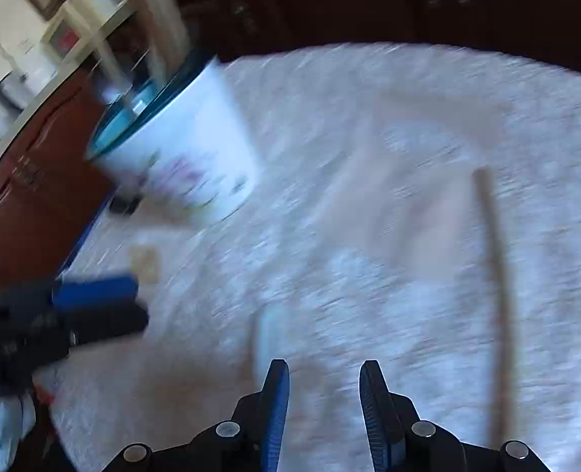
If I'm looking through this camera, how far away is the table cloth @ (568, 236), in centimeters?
The distance from the camera to the table cloth @ (568, 236) is 12.4 centimeters.
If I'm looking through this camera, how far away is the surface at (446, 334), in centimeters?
The distance from the camera to the surface at (446, 334) is 12.9 centimeters.
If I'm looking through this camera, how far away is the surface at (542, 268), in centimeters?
The distance from the camera to the surface at (542, 268) is 12.4 centimeters.
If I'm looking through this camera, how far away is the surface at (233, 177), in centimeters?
The distance from the camera to the surface at (233, 177) is 22.2 centimeters.
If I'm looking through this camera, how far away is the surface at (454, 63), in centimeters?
The distance from the camera to the surface at (454, 63) is 18.0 centimeters.
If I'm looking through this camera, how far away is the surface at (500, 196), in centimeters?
The distance from the camera to the surface at (500, 196) is 15.5 centimeters.
